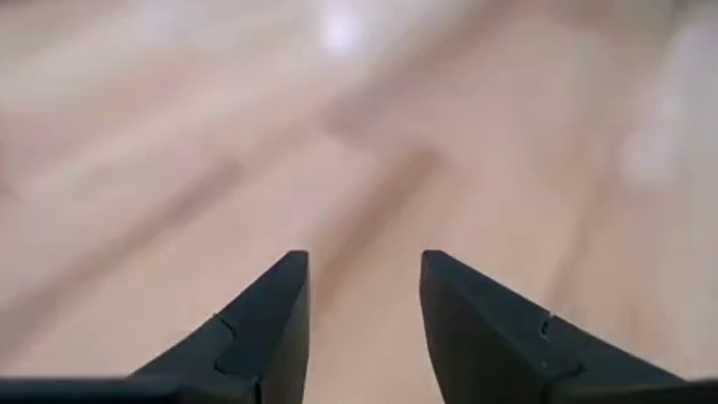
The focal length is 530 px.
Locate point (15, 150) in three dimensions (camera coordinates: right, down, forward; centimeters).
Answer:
(-15.9, -2.4, 23.0)

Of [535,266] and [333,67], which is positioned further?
[333,67]

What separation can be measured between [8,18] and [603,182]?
0.379 meters

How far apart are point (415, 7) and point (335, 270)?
0.324m

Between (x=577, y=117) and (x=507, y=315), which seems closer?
(x=507, y=315)

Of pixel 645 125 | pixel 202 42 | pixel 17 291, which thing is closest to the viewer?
pixel 17 291

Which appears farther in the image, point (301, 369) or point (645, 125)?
point (645, 125)

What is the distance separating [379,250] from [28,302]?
0.136m

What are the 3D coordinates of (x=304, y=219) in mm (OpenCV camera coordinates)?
(-25, 8, 235)

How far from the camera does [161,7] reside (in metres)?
0.371

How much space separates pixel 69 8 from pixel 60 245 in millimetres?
225

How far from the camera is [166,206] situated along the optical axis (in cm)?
22.4

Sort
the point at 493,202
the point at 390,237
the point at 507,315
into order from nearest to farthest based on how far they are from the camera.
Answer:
1. the point at 507,315
2. the point at 390,237
3. the point at 493,202

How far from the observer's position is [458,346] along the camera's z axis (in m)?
0.087

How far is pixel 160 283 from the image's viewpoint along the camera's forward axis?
7.62 inches

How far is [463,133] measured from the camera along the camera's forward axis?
0.316 meters

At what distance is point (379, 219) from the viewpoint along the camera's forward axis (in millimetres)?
245

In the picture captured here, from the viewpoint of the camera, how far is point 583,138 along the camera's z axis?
1.117 feet

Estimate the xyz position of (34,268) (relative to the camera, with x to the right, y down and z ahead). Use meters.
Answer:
(-0.120, 0.025, 0.187)

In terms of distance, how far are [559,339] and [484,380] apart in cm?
1.3

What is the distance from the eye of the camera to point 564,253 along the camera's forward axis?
25.2 cm

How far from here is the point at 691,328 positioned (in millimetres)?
233

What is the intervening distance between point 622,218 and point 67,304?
26.3 cm
